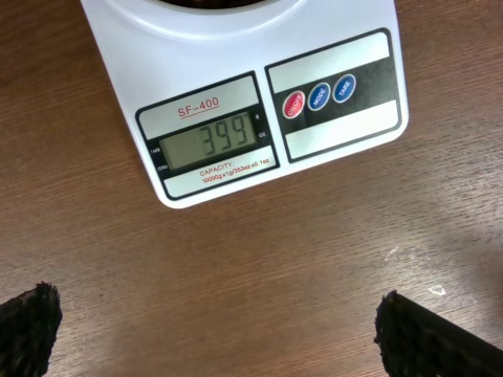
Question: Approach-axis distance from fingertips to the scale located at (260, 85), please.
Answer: 0.118 m.

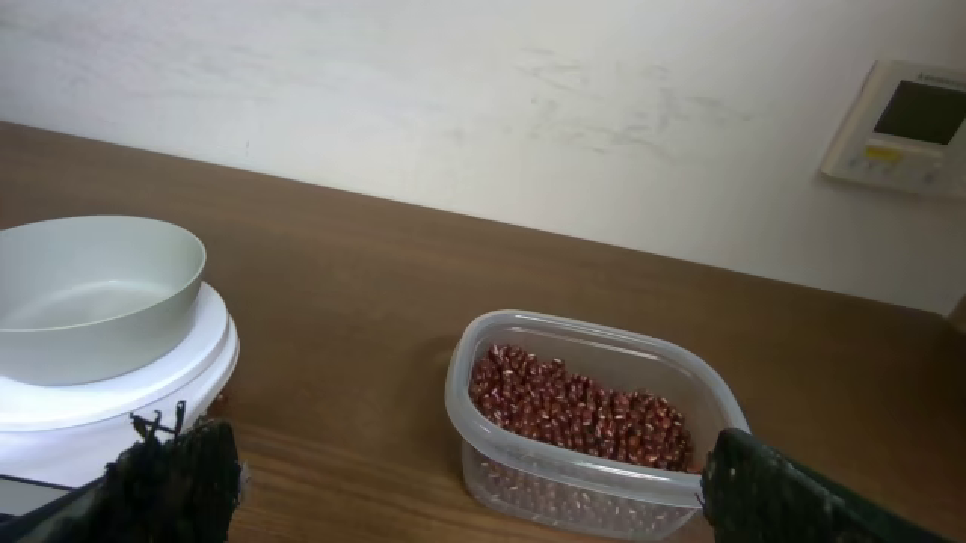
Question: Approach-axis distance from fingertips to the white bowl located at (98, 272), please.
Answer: 0.211 m.

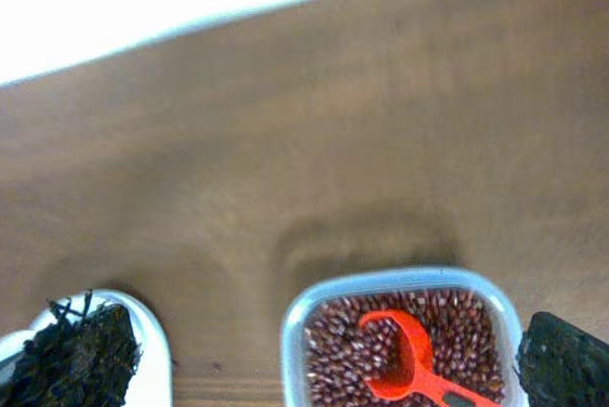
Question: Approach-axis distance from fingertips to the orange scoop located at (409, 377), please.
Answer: 0.122 m.

